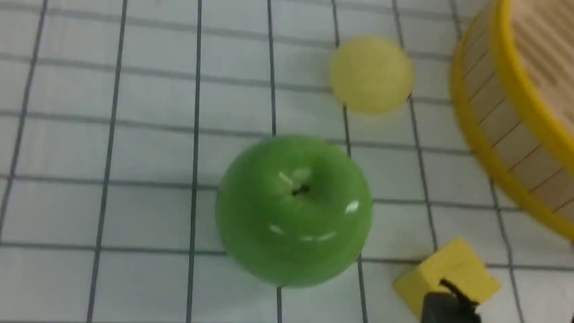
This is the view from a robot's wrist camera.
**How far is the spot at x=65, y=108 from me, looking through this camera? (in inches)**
The distance between the lens and the spot at x=65, y=108 is 14.1 inches.

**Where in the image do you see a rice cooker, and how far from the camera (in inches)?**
I'd need a view that shows the rice cooker, and this one doesn't.

